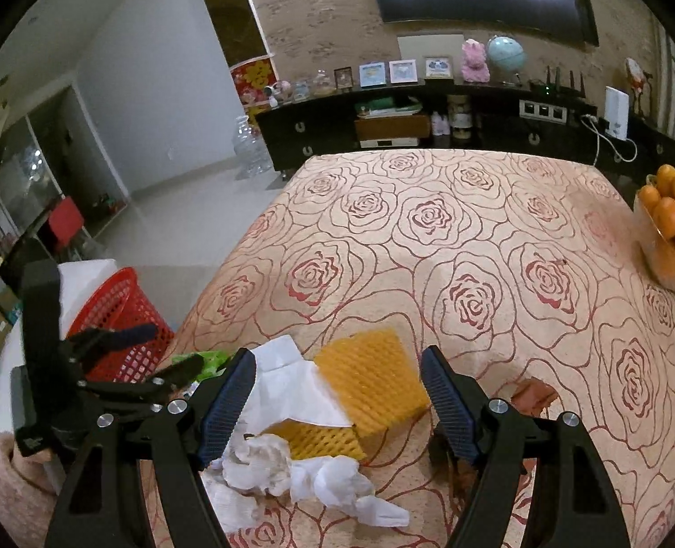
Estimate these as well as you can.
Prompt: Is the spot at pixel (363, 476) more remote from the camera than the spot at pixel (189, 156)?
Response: no

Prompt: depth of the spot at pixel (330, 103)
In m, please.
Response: 1.115

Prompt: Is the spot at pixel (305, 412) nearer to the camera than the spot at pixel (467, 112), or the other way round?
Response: spot at pixel (305, 412)

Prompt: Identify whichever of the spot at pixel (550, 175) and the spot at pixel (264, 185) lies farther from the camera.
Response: spot at pixel (264, 185)

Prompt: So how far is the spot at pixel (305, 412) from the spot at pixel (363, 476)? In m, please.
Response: 0.060

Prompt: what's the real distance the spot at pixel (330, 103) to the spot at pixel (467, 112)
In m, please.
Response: 0.659

